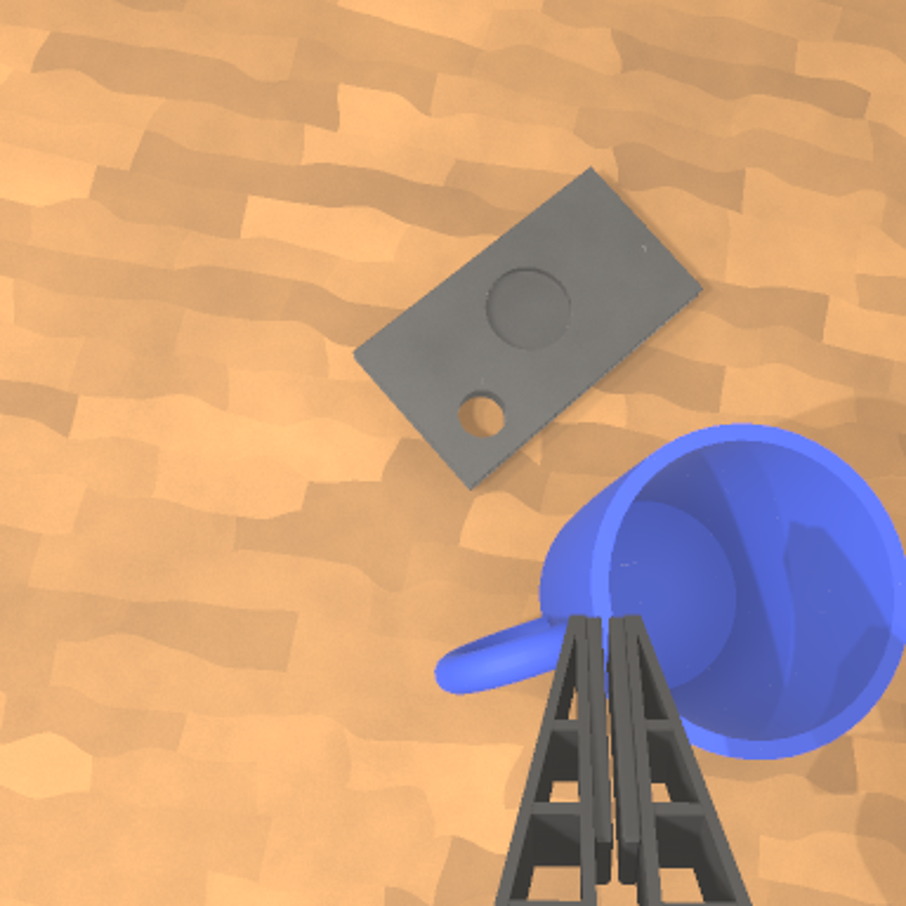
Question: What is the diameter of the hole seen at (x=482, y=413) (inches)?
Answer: 0.7

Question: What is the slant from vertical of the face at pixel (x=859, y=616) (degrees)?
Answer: 0

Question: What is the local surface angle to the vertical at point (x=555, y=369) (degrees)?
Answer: 90

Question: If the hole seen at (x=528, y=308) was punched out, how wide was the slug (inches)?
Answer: 1.2

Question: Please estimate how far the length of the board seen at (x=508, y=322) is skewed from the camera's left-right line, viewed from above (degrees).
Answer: 41

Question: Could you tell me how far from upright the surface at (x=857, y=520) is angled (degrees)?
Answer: 1

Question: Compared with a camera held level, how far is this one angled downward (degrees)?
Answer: 79

